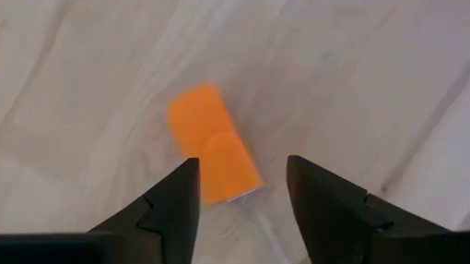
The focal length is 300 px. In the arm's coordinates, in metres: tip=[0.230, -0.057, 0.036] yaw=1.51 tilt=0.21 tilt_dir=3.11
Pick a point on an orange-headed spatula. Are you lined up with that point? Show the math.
Orange-headed spatula: at (210, 145)
Where the gripper would land: (234, 142)
Offset right in the picture ≈ -0.012 m
Offset up in the picture ≈ -0.002 m
Picture right, in the arm's axes = (cos(yaw), sin(yaw)) = (cos(1.51), sin(1.51)) = (0.061, 0.998)
Picture up, in the arm's axes = (-sin(yaw), cos(yaw)) = (-0.998, 0.061)
Move = offset right · picture right + offset up · picture up = -0.012 · (0.061, 0.998) + (-0.002) · (-0.998, 0.061) = (0.001, -0.012) m
New position = tip + move = (0.230, -0.057) + (0.001, -0.012) = (0.231, -0.069) m
Length of the move = √(0.001² + (-0.012)²) = 0.012 m
Lined up (within 0.02 m)? 0.012 < 0.02, so yes
